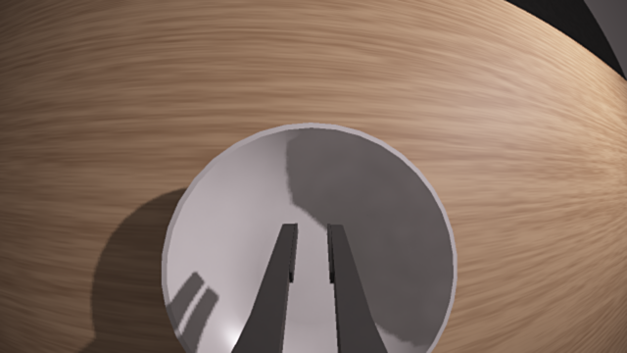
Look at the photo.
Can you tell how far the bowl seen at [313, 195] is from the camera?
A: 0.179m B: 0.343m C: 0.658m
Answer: A
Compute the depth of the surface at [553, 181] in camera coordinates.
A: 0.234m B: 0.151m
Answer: A
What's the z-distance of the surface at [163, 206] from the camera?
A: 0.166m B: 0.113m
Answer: A
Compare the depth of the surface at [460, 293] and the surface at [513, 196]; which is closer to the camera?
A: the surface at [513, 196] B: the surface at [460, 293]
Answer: B
